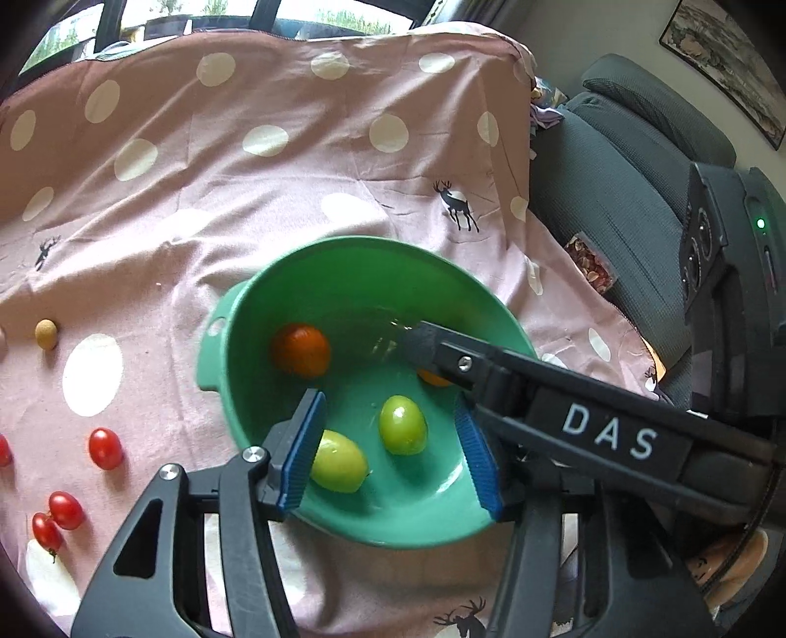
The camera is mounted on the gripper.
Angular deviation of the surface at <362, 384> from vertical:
86 deg
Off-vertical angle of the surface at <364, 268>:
19 deg
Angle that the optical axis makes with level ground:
47 deg
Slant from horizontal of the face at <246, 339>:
75 deg
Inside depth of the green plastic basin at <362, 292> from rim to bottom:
7.3 centimeters
